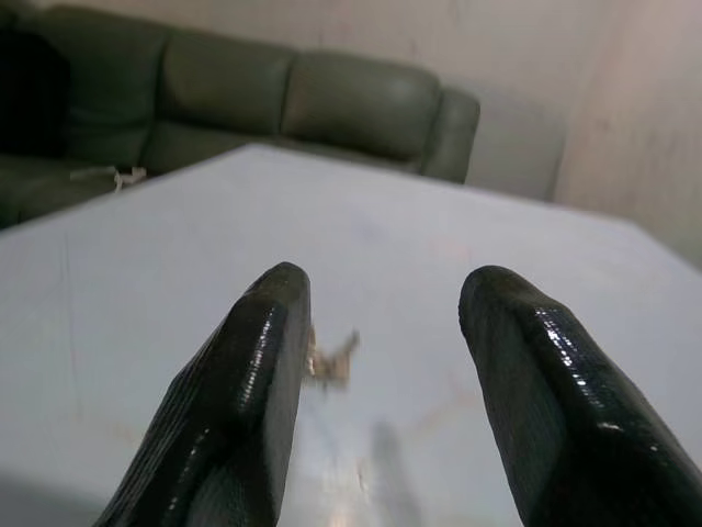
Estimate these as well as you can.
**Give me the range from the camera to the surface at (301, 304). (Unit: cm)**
8.8 centimeters.

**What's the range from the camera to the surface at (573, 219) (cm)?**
79.2 centimeters.

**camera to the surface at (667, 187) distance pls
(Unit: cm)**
95.1 centimeters.

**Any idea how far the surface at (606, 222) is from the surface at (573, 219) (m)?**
0.068 meters.

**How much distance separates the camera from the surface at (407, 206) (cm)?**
73.1 centimeters.

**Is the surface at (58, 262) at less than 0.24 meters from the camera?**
No.

